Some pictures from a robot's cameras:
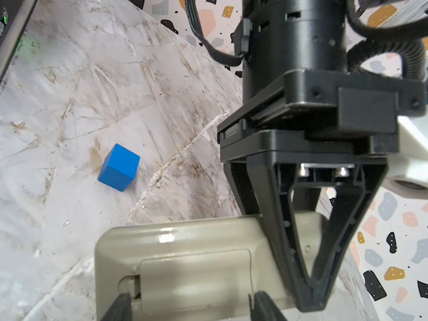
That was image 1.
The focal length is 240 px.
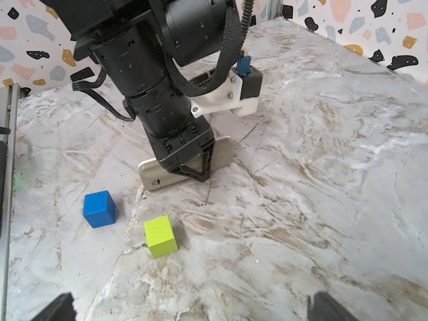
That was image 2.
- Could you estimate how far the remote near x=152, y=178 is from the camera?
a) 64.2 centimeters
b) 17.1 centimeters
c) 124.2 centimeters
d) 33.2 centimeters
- d
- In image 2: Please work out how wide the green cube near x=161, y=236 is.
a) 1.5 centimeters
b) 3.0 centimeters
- b
